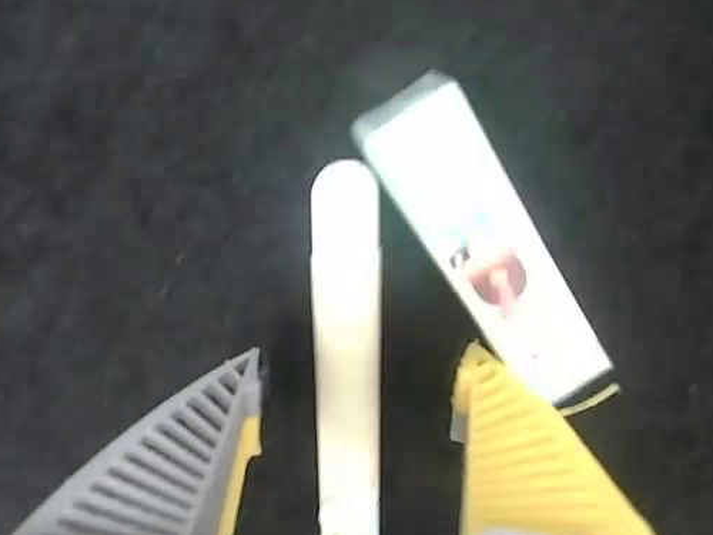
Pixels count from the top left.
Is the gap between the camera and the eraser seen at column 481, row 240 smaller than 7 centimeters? No.
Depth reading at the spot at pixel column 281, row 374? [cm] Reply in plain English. Somewhere near 15.5 centimeters.
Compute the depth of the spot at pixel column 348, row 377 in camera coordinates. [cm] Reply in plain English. It's about 14.0 centimeters away.
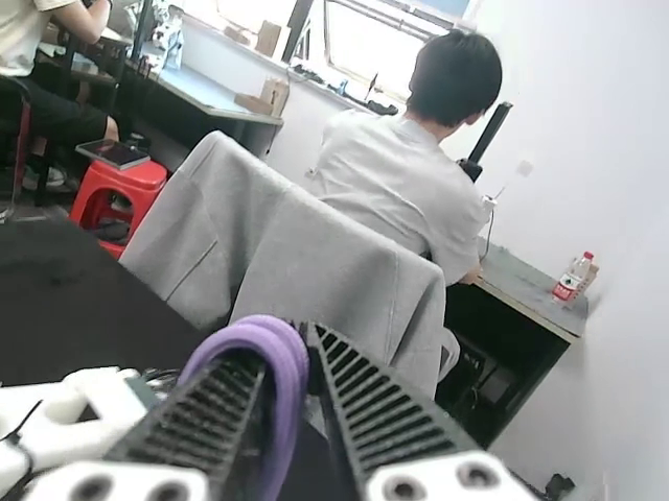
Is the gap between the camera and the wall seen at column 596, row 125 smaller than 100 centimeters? No.
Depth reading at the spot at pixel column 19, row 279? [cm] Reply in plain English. Somewhere near 58.2 centimeters.
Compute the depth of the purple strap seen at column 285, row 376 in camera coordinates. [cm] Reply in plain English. It's about 11.0 centimeters away.
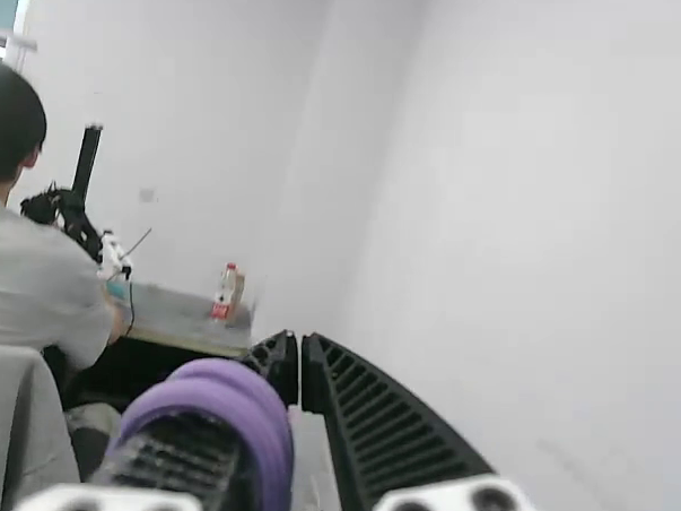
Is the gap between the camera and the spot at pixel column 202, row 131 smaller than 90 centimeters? No.
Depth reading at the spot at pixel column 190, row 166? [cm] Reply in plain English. Somewhere near 177.0 centimeters.
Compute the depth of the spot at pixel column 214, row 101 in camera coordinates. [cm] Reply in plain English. It's about 174.0 centimeters away.
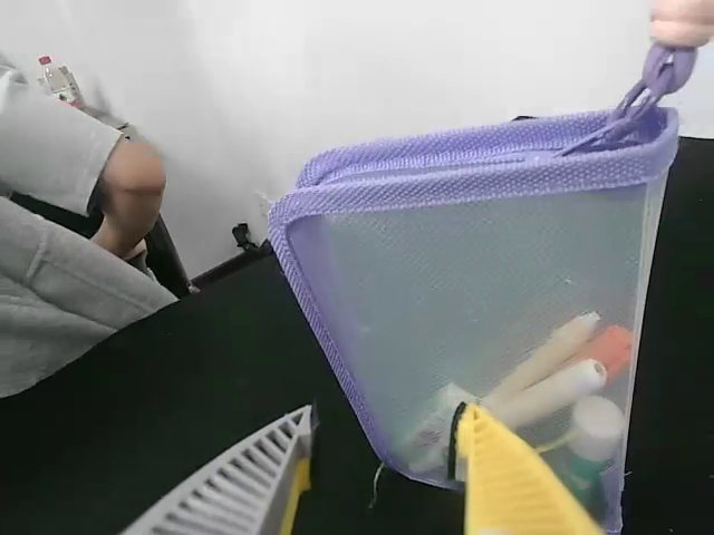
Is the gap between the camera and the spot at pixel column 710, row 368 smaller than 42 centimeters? Yes.
